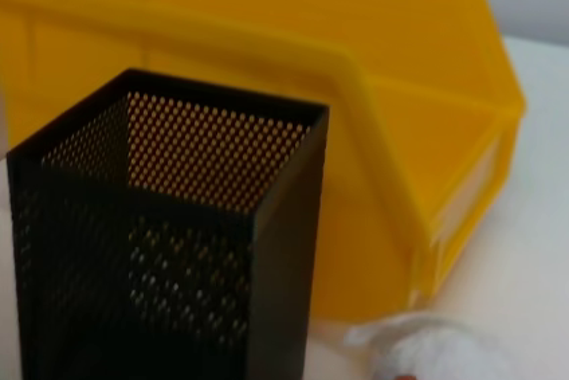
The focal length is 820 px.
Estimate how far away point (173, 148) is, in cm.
28.1
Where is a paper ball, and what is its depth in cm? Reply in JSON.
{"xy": [443, 365], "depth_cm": 25.0}
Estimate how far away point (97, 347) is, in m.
0.232
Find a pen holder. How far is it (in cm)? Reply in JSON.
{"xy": [168, 259], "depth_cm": 21.1}
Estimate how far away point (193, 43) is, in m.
0.304
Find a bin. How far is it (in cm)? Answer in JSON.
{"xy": [322, 112], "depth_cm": 25.2}
